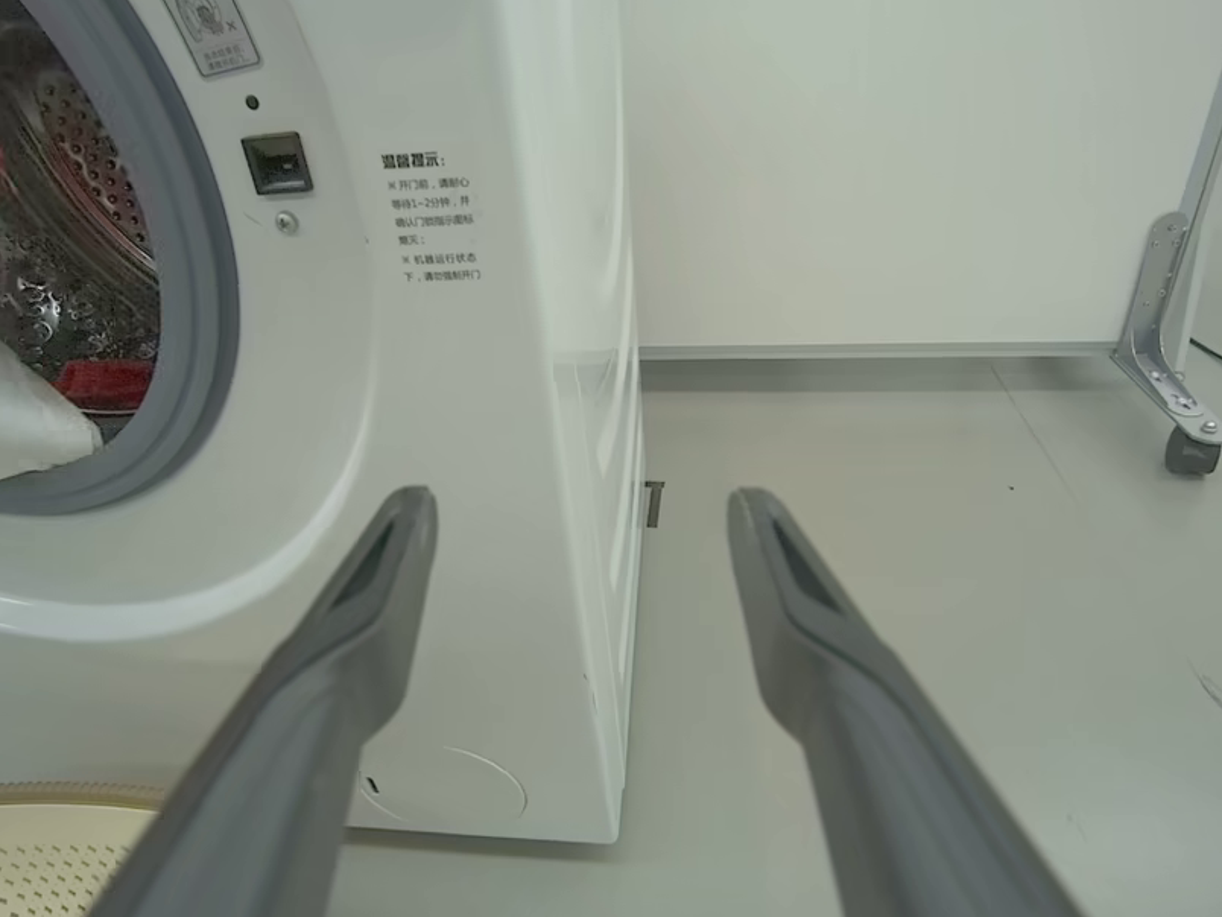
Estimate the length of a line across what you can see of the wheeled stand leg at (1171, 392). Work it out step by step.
Real span: about 24.3 cm
Endpoints: (1144, 256), (1188, 475)
Apparent span = sqrt((1188 - 1144)^2 + (475 - 256)^2) = 223 px
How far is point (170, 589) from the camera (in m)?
0.404
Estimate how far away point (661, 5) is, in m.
0.714
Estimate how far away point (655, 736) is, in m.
0.582
